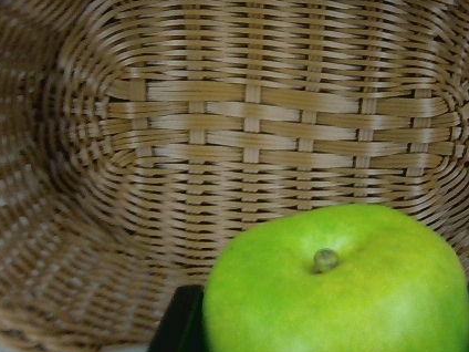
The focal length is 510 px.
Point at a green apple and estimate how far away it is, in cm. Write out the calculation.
Pixel: (348, 293)
Edges: (205, 293), (468, 293)
Span in pixels = 468 - 205 = 263 px
Physical span: about 7.4 cm
Depth = focal length * physical span / span in pixels = 510 * 7.4 / 263 = 14.3 cm
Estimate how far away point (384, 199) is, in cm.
30.9
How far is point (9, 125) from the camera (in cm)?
26.6
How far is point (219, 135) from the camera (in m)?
0.291
